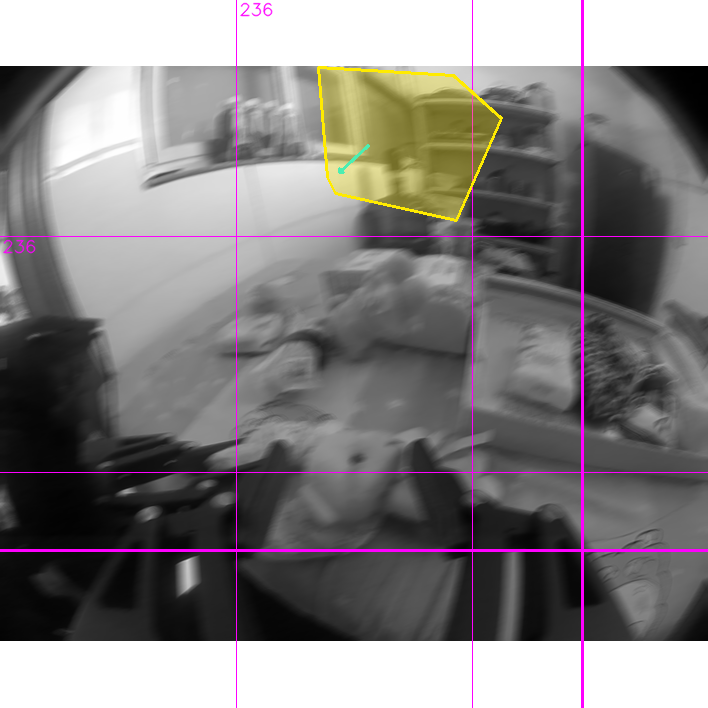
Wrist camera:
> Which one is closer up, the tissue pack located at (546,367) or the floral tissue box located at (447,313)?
The tissue pack
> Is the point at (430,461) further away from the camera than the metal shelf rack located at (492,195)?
No
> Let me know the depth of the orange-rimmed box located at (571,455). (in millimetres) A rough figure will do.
About 127 millimetres
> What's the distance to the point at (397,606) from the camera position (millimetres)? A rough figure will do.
About 95 millimetres
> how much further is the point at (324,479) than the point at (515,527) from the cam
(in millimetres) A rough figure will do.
About 53 millimetres
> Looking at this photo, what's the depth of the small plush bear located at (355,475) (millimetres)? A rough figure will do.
About 115 millimetres
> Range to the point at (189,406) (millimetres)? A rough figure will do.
About 231 millimetres
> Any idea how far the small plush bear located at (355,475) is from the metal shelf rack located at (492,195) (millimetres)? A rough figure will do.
About 2097 millimetres
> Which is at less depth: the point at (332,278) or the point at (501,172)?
The point at (332,278)
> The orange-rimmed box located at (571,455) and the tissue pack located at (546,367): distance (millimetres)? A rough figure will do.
About 70 millimetres
